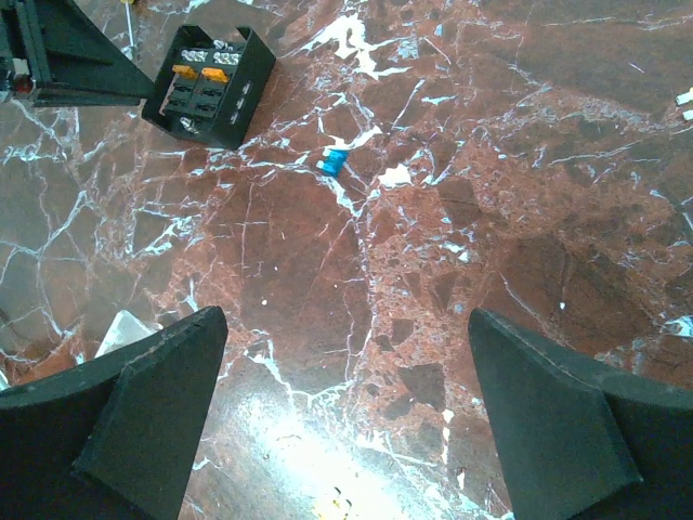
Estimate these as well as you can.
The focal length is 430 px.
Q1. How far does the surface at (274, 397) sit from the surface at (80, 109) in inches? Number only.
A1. 15.0

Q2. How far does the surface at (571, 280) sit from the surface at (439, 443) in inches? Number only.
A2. 4.4

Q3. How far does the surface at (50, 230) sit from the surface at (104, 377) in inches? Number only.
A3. 16.5

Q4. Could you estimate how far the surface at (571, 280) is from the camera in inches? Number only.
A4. 8.6

